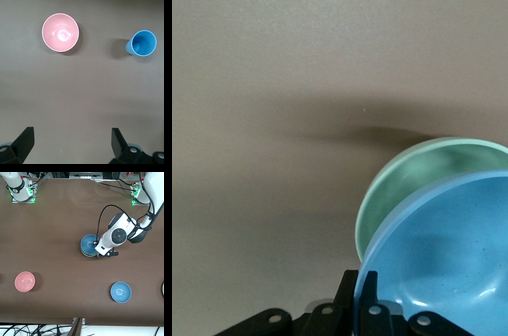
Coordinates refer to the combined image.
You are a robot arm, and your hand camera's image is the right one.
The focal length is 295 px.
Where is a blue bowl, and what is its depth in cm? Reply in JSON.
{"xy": [497, 266], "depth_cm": 19.1}
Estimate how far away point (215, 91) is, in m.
0.202
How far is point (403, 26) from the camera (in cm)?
19.6
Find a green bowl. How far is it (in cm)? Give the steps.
Location: (428, 164)
Edge pixels: (356, 220), (500, 144)
Size in pixels = √((500 − 356)² + (220 − 144)²) = 163 px
Real size ≈ 11.2 cm
Distance from the camera = focal length × real size ÷ size in pixels = 295 × 11.2 ÷ 163 = 20.3 cm
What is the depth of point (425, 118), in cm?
22.4
